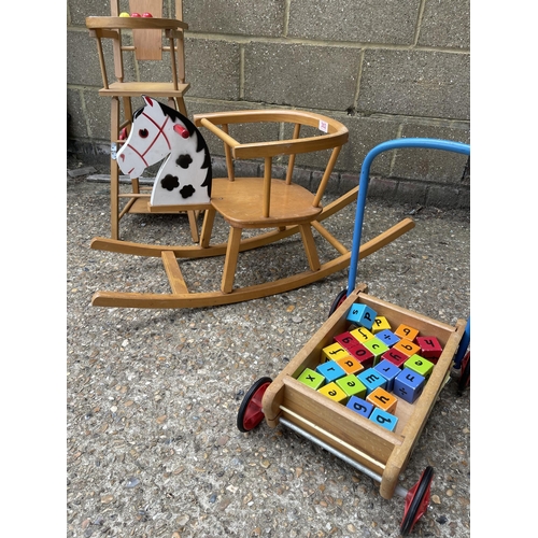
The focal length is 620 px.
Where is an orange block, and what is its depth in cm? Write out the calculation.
Pixel: (383, 399)
Edges: (369, 394), (395, 406)
Apparent size = √((395 − 369)² + (406 − 394)²) = 29 px
True size ≈ 4.4 cm
Depth = focal length × true size ÷ apparent size = 620 × 4.4 ÷ 29 = 94.1 cm
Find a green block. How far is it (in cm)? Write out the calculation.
Pixel: (352, 386)
Edges: (337, 379), (365, 394)
Apparent size = √((365 − 337)² + (394 − 379)²) = 32 px
True size ≈ 5.1 cm
Depth = focal length × true size ÷ apparent size = 620 × 5.1 ÷ 32 = 98.8 cm
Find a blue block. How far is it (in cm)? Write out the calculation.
Pixel: (409, 385)
Edges: (401, 398), (415, 372)
Apparent size = √((415 − 401)² + (398 − 372)²) = 30 px
True size ≈ 4.7 cm
Depth = focal length × true size ÷ apparent size = 620 × 4.7 ÷ 30 = 97.1 cm
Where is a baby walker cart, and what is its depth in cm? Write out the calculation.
Pixel: (343, 419)
Edges: (350, 464), (401, 141)
Apparent size = √((401 − 350)² + (464 − 141)²) = 327 px
True size ≈ 49.2 cm
Depth = focal length × true size ÷ apparent size = 620 × 49.2 ÷ 327 = 93.3 cm
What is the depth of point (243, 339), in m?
1.196
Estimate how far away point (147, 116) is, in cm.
114.6
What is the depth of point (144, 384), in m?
1.086
